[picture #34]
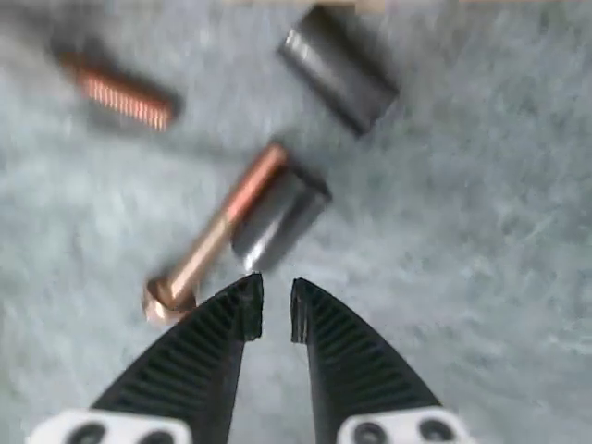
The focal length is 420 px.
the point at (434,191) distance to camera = 14.4 cm.
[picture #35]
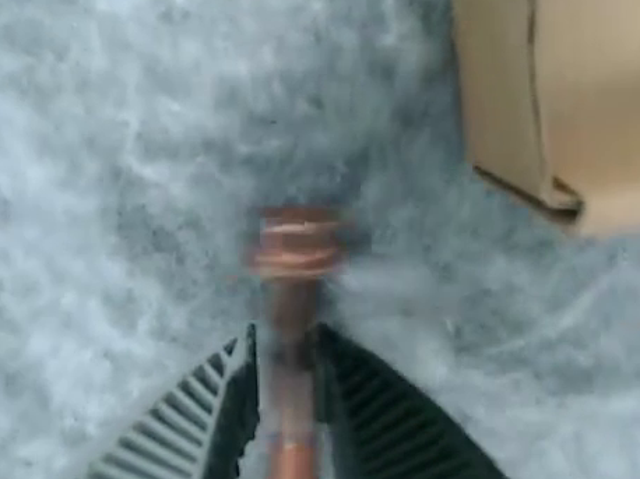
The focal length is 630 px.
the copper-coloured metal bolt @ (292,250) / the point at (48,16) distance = 6.1 cm.
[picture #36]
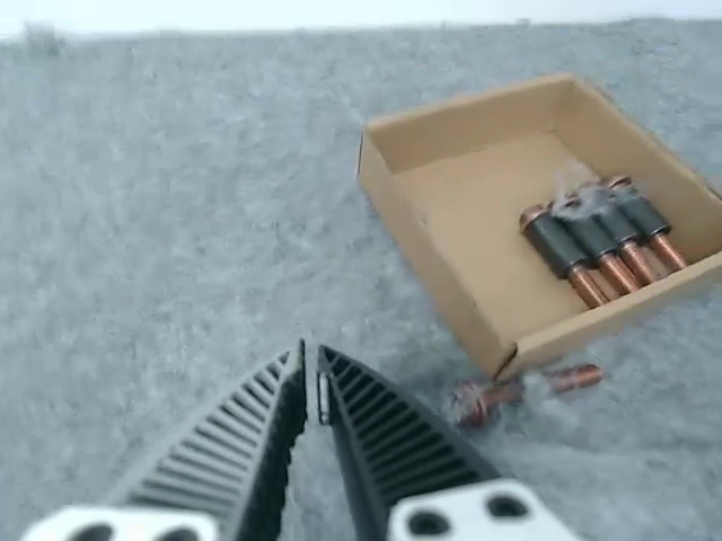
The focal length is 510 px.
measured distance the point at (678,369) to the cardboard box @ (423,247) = 12.6 cm.
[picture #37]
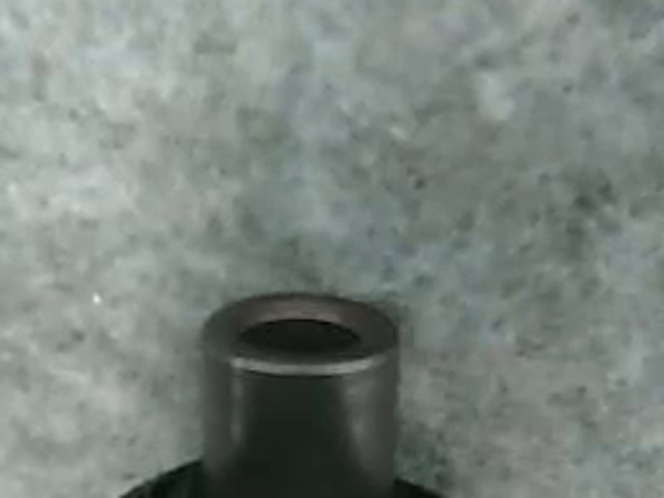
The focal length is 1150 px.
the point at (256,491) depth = 10.4 cm.
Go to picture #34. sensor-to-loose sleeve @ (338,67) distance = 11.4 cm.
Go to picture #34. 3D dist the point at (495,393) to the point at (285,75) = 15.3 cm.
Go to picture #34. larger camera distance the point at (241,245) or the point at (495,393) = The point at (495,393).
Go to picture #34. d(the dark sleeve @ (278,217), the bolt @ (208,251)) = 3.2 cm.
